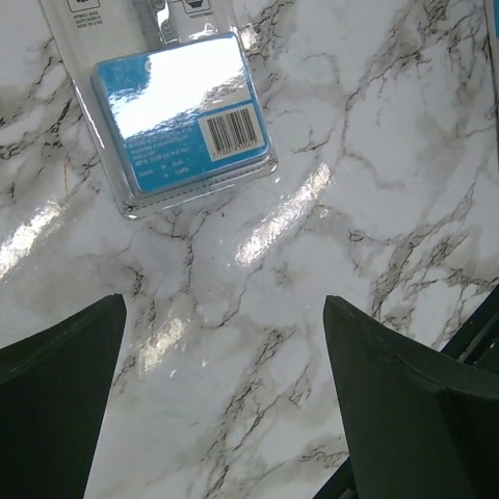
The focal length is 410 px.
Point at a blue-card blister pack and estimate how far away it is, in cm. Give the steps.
Pixel: (158, 68)
Edge pixels: (83, 111), (245, 56)
Apparent size = √((245 - 83)² + (111 - 56)²) = 171 px
Physical size ≈ 9.5 cm
Depth = focal length × physical size / apparent size = 410 × 9.5 / 171 = 22.8 cm
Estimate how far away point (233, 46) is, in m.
0.226
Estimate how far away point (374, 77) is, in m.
0.281
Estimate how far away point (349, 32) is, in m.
0.272
